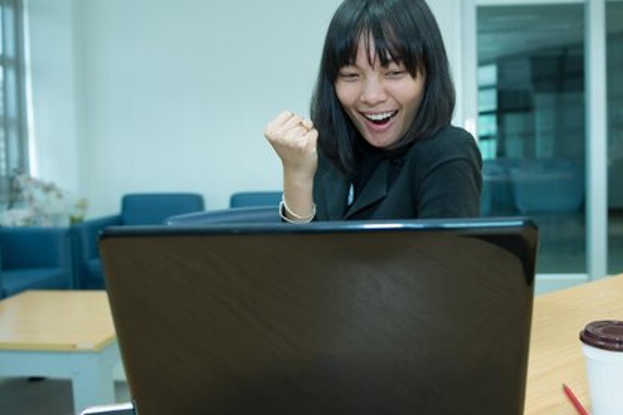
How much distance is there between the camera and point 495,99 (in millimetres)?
4183

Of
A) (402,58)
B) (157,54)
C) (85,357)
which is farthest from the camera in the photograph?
(157,54)

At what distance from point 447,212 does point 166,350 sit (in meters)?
0.51

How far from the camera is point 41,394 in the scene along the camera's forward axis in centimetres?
271

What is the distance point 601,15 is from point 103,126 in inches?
152

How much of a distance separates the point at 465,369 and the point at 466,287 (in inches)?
3.3

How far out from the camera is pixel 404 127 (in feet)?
3.33

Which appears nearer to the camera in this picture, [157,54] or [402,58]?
[402,58]

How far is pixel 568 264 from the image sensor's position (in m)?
4.23

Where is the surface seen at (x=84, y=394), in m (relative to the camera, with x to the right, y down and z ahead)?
(-0.77, 0.64, 2.08)

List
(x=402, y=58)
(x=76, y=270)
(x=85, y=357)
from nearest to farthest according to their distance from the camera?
(x=402, y=58), (x=85, y=357), (x=76, y=270)

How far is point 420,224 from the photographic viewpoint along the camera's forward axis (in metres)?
0.45

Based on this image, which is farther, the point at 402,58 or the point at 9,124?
the point at 9,124

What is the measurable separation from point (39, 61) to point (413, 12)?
14.1 feet

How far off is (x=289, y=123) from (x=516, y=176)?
3753 mm

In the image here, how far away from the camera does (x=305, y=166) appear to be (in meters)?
0.93

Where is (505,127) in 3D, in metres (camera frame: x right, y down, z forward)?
(1.47, -0.61, 4.18)

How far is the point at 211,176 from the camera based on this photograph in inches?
178

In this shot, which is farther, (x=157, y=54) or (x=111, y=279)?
(x=157, y=54)

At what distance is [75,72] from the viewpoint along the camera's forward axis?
177 inches

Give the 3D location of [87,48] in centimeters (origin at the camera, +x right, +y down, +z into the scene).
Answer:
(-174, -125, 461)

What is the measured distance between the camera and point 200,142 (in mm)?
4504

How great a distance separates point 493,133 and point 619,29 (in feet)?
3.87
